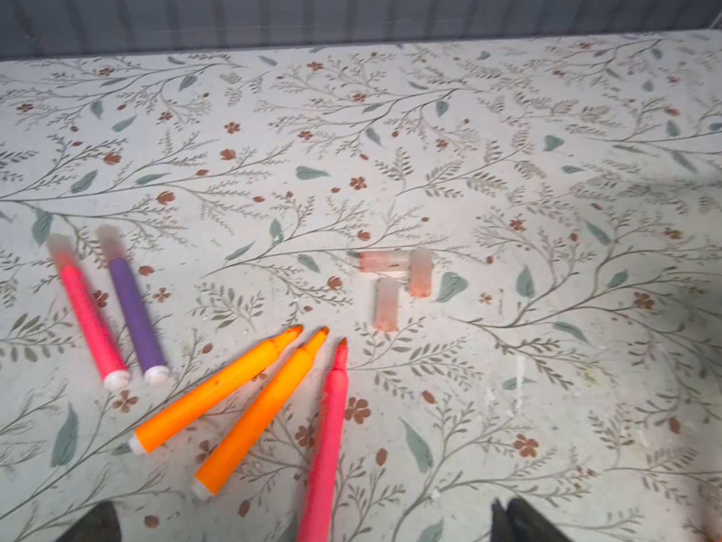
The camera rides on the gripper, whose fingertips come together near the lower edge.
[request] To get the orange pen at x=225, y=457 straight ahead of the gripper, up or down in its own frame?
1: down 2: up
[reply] 1
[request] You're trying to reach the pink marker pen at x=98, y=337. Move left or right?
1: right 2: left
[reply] 2
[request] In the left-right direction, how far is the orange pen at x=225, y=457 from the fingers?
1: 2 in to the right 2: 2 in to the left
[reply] 2
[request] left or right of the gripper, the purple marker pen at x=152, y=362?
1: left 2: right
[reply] 1
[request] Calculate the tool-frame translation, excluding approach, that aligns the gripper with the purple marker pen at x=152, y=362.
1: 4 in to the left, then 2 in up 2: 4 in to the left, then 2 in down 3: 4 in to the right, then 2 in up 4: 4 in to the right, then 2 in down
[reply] 2
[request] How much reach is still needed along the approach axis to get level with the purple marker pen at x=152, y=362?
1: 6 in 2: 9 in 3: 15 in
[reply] 1
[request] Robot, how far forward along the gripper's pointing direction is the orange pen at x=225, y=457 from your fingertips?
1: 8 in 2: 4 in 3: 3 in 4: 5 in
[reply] 2
